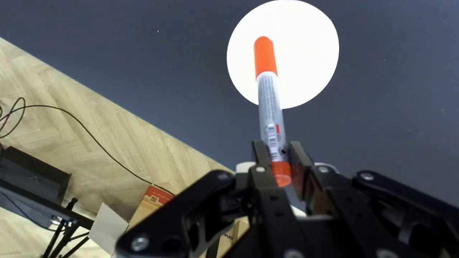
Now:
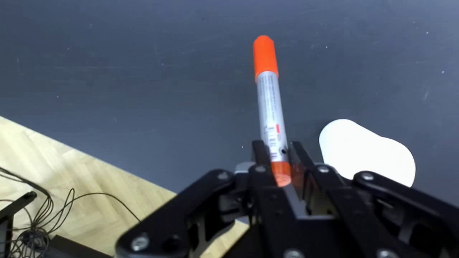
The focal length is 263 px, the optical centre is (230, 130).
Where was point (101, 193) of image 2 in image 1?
[56, 108]
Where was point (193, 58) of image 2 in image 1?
out of view
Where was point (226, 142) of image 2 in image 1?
[138, 23]
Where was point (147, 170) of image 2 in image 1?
[44, 48]
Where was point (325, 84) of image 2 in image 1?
out of view
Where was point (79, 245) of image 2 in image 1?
[34, 159]
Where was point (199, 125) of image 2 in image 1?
out of view
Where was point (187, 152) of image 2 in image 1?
[91, 30]
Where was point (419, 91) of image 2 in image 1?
out of view
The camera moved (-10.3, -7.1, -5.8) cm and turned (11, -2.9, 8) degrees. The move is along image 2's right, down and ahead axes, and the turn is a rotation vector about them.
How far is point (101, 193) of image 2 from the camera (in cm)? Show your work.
In image 1: (56, 108)
Lens distortion: small
With the camera's turn undone = (56, 108) rotated by (-11, 2.9, -8) degrees = (75, 182)
Parallax in x = 75 - 101 = -26 px
Pixels from centre = 75 - 230 = -155 px
Depth = (focal length * move right - pixels from centre * move ahead) / parallax = (263 * (-10.3) - (-155) * (-5.8)) / (-26) = (-2708.9 - 899) / (-26) = -3607.9 / (-26) = 138.8 cm
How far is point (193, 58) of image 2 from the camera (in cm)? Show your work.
In image 1: out of view, so can't triangulate
Depth ~ 36.9 cm
